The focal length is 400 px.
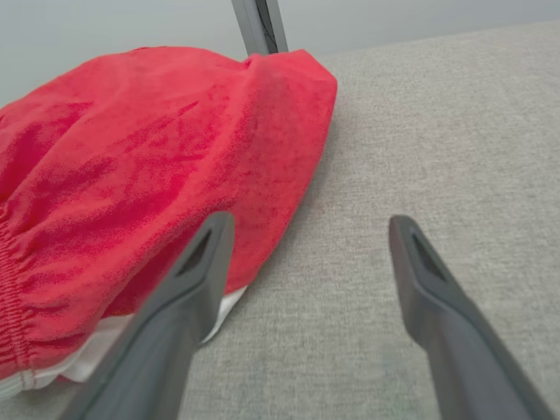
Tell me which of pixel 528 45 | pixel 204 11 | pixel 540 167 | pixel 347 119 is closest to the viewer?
pixel 540 167

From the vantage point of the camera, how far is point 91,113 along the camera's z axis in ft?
0.52

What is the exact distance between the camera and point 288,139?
0.587ft

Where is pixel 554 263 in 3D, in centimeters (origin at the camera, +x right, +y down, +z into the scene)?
(10.5, 2.1, 14.1)

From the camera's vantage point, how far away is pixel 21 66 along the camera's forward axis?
724 mm

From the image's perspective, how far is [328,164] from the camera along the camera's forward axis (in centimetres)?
21.5

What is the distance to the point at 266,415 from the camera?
0.433 ft

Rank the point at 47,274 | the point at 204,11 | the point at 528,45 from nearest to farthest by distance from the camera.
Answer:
the point at 47,274 → the point at 528,45 → the point at 204,11

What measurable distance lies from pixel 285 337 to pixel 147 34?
0.65 m

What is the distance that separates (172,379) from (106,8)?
72.1 cm

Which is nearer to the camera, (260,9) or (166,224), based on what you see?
(166,224)

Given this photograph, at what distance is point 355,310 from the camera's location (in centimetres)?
14.9

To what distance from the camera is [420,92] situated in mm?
254

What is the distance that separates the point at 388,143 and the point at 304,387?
0.14m

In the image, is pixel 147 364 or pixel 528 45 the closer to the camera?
pixel 147 364

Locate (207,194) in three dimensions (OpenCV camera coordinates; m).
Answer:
(-0.027, -0.006, 0.151)

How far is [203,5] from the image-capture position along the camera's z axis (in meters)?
0.62

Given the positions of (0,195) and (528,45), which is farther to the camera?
(528,45)

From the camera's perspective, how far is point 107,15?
0.65 metres

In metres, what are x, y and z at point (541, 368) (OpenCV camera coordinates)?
(0.084, 0.051, 0.118)

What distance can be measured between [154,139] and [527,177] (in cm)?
16.7

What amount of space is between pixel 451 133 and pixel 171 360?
19.5 cm

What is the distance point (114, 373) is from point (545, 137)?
8.62 inches
